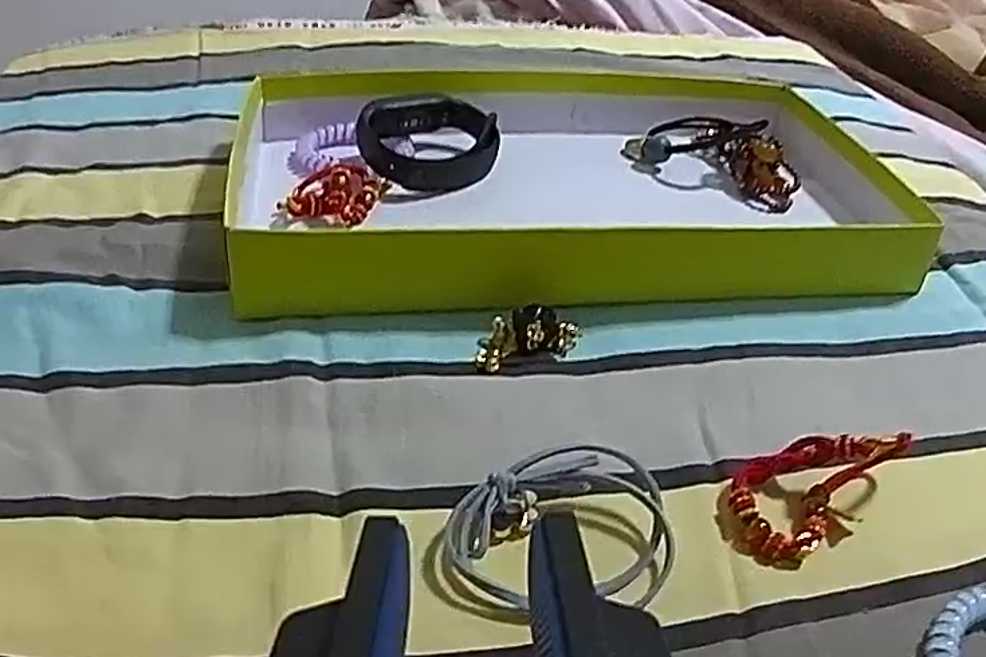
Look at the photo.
In a mirror-image copy of this photo, is the red charm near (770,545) to the right or left of the black wristband?
Left
After a 180-degree roll of the camera about its lens axis, is the red charm pictured to the left or right of the black wristband?
Left
If someone said the red charm is nearer the camera than the black wristband, would they be right or wrong?
Right
If the red charm were moved to exactly where the black wristband is, would it look bigger in the photo?
No
